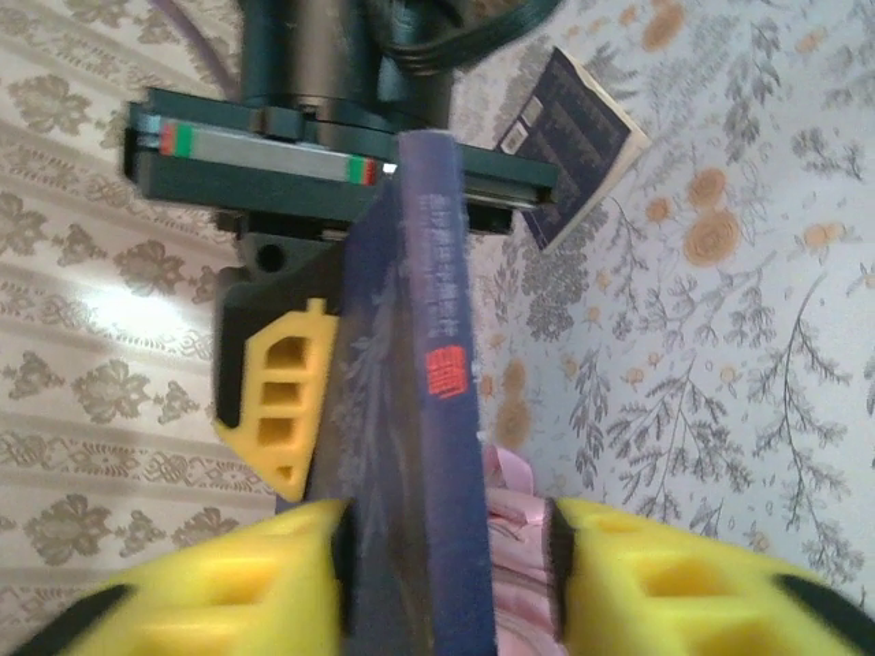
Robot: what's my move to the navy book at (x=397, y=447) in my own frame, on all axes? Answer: 9 mm to the left, 21 mm up, 5 mm back
